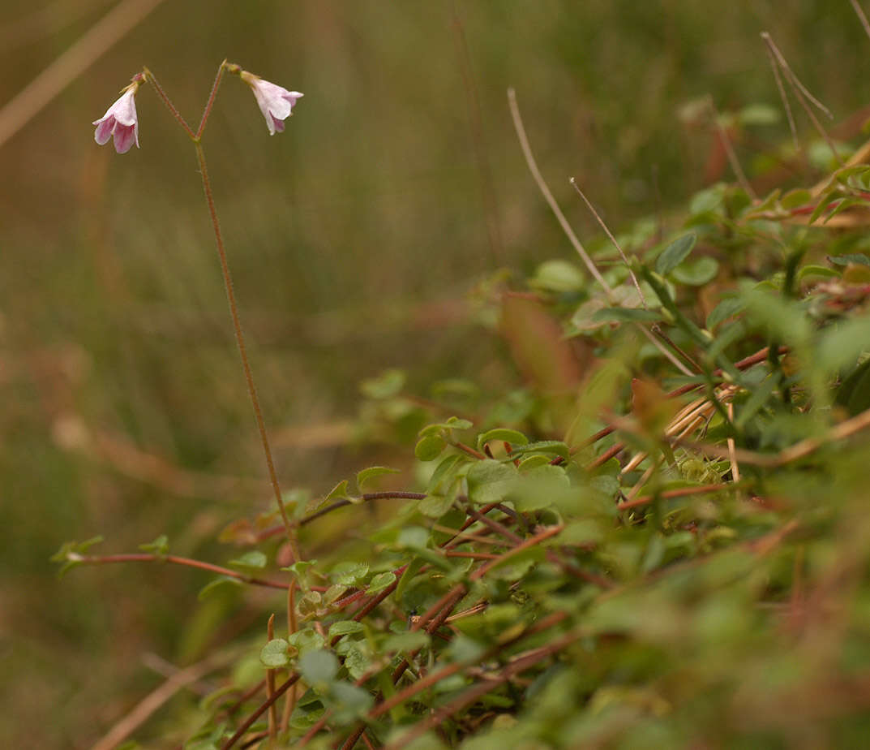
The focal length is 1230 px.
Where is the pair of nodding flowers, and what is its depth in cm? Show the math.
Position in the image: (130, 119)
Edges: (92, 122), (302, 95)
Size in pixels = sqrt((302 - 92)^2 + (122 - 95)^2) = 212 px
Actual size: about 3.1 cm
Distance from the camera = focal length * actual size / size in pixels = 1230 * 3.1 / 212 = 18.0 cm
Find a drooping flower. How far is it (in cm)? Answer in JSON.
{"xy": [120, 122], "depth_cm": 17.7}
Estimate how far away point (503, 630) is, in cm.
14.2
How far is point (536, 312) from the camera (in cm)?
22.0
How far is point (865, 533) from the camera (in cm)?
11.7
